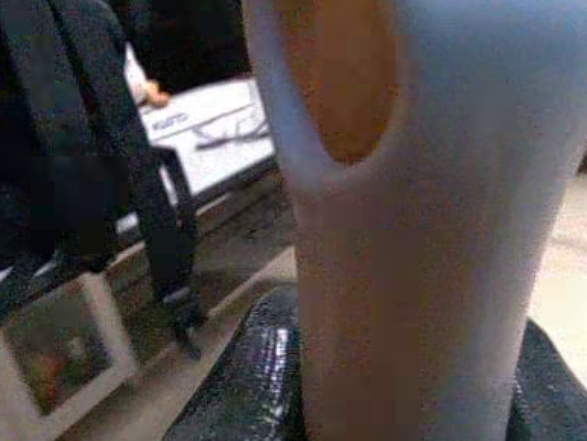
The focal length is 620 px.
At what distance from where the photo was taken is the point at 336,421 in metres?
0.057

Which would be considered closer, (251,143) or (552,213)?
(552,213)

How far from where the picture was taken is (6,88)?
0.458 meters

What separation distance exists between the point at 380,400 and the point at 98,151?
1.499 ft

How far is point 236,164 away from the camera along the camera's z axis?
0.758 metres

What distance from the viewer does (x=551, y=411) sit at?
0.059 metres

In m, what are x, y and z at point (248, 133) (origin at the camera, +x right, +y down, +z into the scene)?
(-0.062, -0.123, 0.892)

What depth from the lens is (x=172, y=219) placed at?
0.520 meters

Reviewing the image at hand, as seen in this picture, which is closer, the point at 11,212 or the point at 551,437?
the point at 551,437

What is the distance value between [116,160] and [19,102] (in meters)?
0.077

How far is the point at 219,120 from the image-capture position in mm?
1031

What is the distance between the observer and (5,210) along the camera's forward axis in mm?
506

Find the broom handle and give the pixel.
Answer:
(422, 192)

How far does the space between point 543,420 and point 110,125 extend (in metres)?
0.463

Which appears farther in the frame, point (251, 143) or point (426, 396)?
point (251, 143)

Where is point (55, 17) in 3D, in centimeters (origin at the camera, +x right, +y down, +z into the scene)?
(-17.3, -14.8, 47.1)

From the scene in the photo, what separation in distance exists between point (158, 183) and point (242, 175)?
224mm

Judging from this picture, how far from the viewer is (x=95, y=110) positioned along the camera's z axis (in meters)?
0.480
